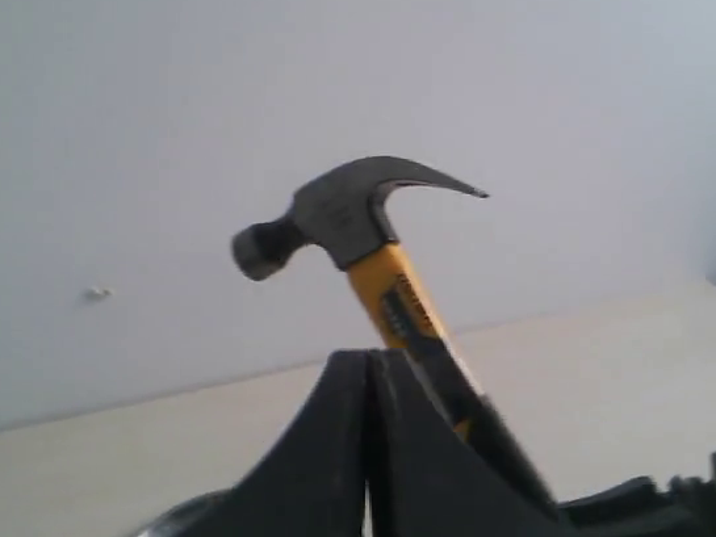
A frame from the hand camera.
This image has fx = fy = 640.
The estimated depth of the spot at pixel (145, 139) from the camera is 53.5 centimetres.
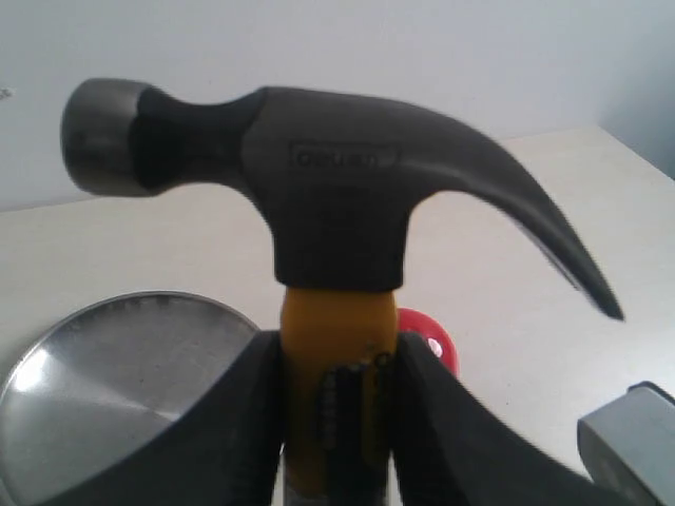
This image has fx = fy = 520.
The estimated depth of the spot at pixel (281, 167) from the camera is 9.1 centimetres.
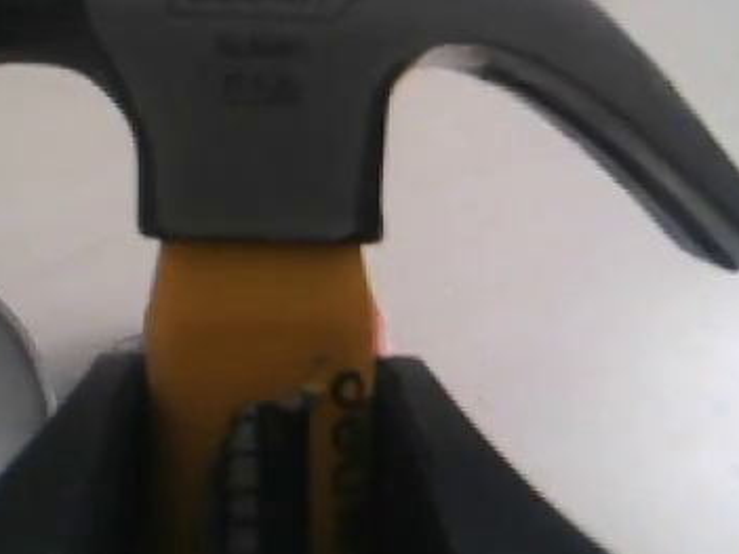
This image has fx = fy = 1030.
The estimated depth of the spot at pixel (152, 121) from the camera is 9.4 centimetres.
